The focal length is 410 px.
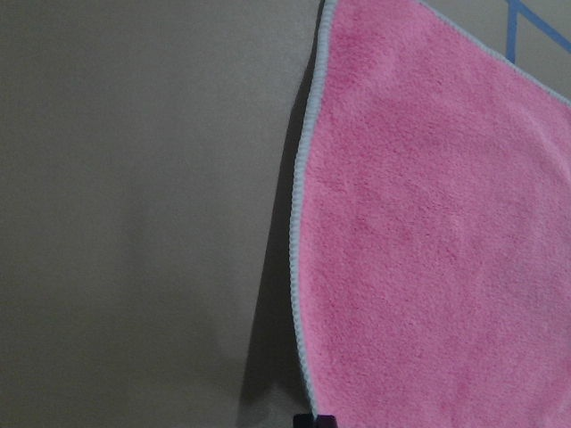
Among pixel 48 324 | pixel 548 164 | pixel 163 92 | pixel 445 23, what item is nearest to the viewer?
pixel 48 324

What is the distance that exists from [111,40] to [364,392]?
0.194 meters

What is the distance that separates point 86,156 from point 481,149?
221 millimetres

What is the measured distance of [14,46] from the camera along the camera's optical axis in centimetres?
15.0

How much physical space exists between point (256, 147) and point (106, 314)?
9.4 centimetres

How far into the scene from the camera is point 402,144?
0.229 meters

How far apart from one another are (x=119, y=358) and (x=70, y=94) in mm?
102

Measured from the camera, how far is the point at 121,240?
160 mm

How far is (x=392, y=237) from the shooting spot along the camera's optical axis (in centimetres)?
21.9

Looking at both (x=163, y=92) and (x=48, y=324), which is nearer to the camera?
(x=48, y=324)

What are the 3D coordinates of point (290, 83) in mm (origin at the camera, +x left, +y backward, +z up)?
(-2, -203, 65)

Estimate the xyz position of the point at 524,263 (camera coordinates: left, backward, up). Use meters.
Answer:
(-0.153, -0.266, -0.031)

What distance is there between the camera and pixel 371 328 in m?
0.207

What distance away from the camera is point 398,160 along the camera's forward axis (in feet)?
0.744

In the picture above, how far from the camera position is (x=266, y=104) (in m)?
0.196

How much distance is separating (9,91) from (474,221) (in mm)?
239

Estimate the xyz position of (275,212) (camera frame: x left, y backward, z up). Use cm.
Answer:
(0.5, -19.2, 0.1)

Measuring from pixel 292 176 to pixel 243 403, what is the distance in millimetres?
104

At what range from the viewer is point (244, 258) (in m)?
0.183

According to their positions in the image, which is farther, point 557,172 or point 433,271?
point 557,172

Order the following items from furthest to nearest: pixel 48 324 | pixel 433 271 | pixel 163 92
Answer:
pixel 433 271, pixel 163 92, pixel 48 324

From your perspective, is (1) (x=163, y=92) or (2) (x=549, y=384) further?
(2) (x=549, y=384)

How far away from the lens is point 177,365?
16.5 centimetres
